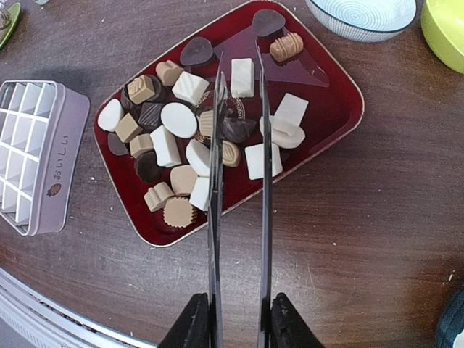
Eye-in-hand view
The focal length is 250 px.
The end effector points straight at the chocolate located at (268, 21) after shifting 3.0cm right and 13.8cm up.
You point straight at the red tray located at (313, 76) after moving 7.2cm right and 8.4cm up.
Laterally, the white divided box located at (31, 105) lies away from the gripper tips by 27.5cm left.
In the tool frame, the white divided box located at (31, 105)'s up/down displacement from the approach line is 7.2cm up.
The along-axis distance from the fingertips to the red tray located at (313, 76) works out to 16.9cm.
